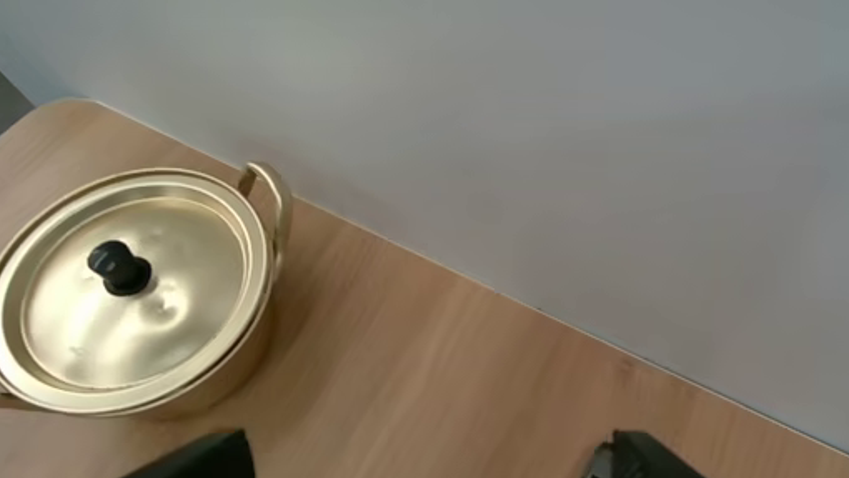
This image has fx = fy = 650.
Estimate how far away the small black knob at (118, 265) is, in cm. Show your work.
Real size ≈ 3.2 cm
Edge pixels: (102, 244), (138, 290)
Size in the image = √((138 - 102)² + (290 - 244)²) = 58 px
Depth = focal length · real size / size in the image = 650 · 3.2 / 58 = 35.9 cm
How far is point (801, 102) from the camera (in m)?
0.212
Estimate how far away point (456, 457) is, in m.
0.406
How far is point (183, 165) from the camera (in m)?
0.527
